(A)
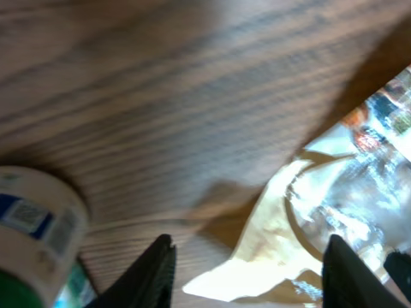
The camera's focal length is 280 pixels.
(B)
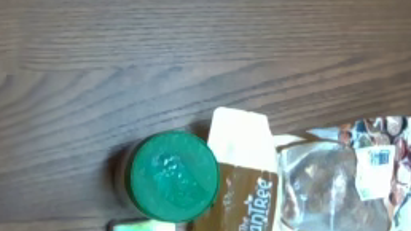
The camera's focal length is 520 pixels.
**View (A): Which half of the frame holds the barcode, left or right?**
left

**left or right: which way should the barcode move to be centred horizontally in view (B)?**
left

